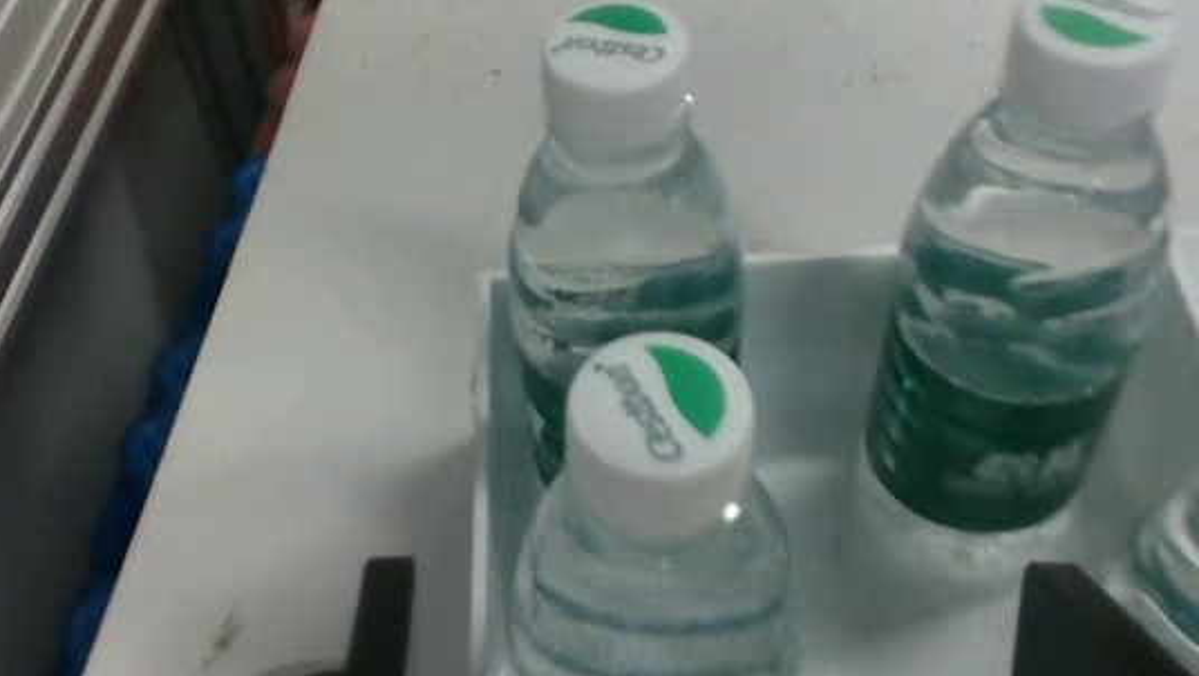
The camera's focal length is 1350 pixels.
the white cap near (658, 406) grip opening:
3 centimeters.
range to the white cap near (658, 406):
23 centimeters.
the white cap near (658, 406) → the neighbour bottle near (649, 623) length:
4 centimeters.
